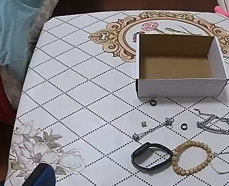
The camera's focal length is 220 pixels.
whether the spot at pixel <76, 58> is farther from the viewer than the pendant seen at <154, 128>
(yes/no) yes
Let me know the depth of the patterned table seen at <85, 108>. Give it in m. 0.456
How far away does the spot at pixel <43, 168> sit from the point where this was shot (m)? 0.104
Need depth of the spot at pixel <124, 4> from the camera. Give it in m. 1.315
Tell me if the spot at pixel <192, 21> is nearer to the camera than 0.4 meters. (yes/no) no
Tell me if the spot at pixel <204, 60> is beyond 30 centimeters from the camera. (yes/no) yes
